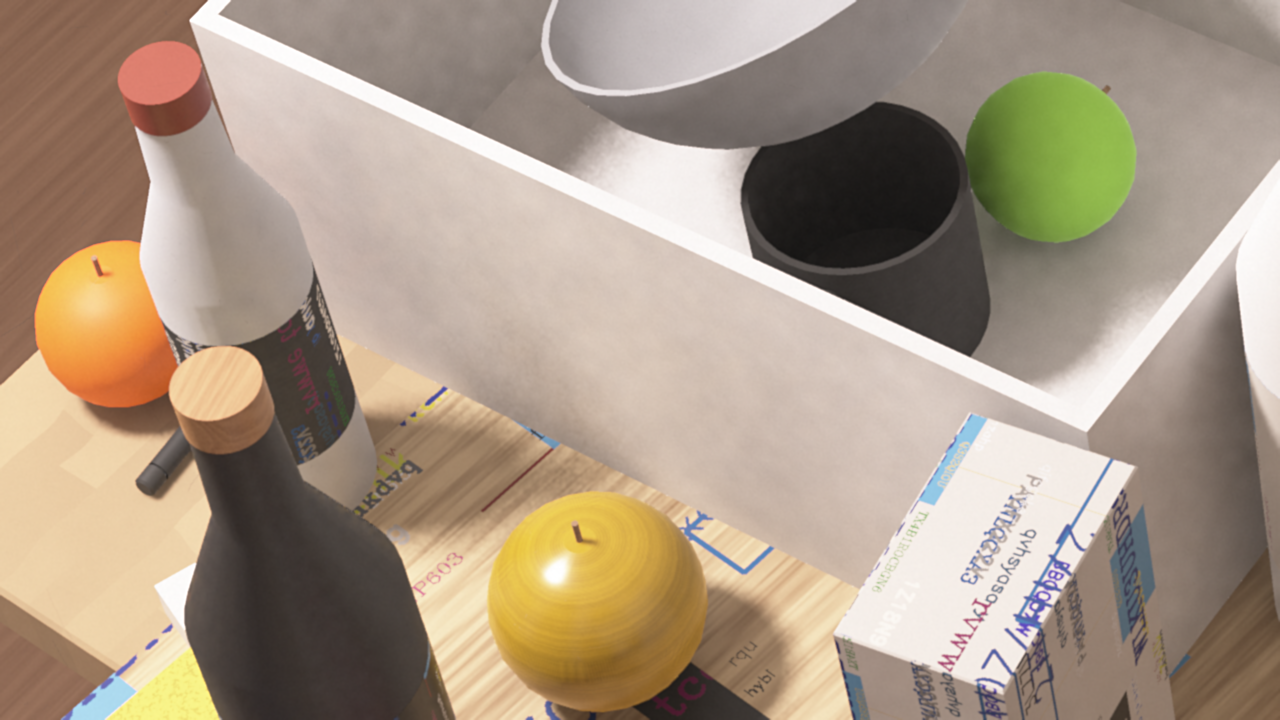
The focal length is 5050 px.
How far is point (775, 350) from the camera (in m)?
1.780
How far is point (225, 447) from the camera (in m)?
1.590
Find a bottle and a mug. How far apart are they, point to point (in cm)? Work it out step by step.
Bottle: pixel (240, 269), depth ~ 182.4 cm
Mug: pixel (873, 218), depth ~ 197.0 cm
Gap across the image ~ 23.7 cm
Depth gap = 197.0 - 182.4 = 14.6 cm
Distance = sqrt(gap across the image**2 + depth gap**2) = sqrt(23.7**2 + 14.6**2) = 27.8 cm
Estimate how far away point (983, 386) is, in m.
1.707
